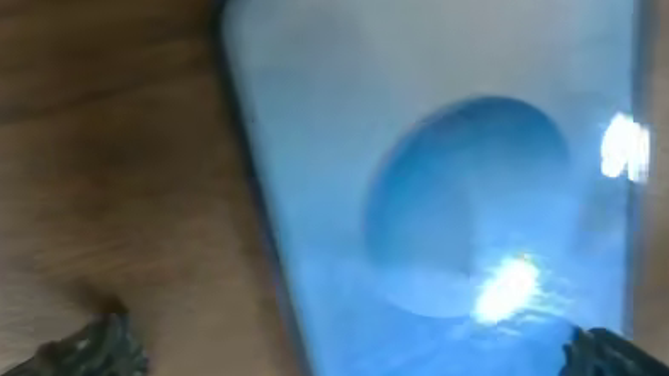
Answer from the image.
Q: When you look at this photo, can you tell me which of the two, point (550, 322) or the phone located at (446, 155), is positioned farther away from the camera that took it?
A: Point (550, 322)
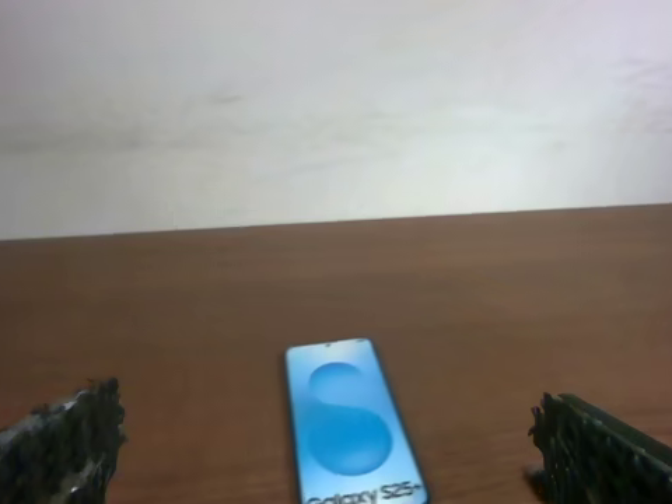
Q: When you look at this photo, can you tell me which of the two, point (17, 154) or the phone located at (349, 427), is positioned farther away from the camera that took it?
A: Point (17, 154)
